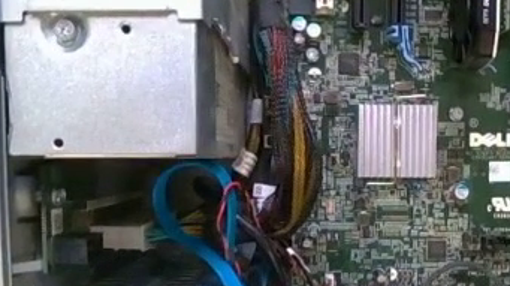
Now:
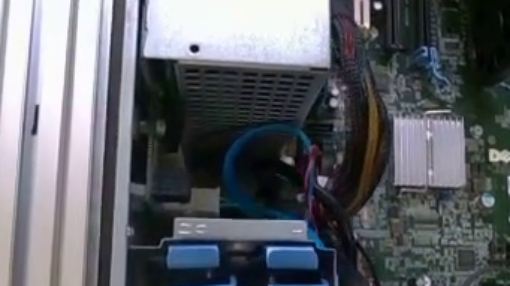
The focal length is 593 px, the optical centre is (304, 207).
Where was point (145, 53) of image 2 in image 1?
[11, 150]
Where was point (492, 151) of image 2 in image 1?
[474, 135]
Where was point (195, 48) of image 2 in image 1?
[59, 142]
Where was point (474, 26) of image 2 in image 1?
out of view
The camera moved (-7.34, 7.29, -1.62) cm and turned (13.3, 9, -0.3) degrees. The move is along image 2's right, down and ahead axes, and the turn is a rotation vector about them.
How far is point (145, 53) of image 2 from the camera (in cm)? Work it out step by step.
In image 1: (11, 150)
Lens distortion: small
With the camera's turn undone = (11, 150) rotated by (-13.3, -9, 0.3) degrees = (-118, 288)
Parallax in x = -118 − 145 = -263 px
Pixels from centre = -118 − 304 = -422 px
Depth = (focal length × move right − pixels from centre × move ahead) ÷ parallax = (593 × (-7.34) − (-422) × (-1.62)) ÷ (-263) = (-4352.62 − 683.64) ÷ (-263) = -5036.26 ÷ (-263) = 19.1 cm
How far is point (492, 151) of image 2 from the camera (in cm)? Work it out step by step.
In image 1: (474, 135)
Lens distortion: small
With the camera's turn undone = (474, 135) rotated by (-13.3, -9, 0.3) degrees = (376, 274)
Parallax in y = 274 − 151 = 123 px
Pixels from centre = 274 − 207 = 67 px
Depth = (focal length × move down − pixels from centre × move ahead) ÷ parallax = (593 × 7.29 − 67 × (-1.62)) ÷ 123 = (4322.97 − (-108.54)) ÷ 123 = 4431.51 ÷ 123 = 36.0 cm
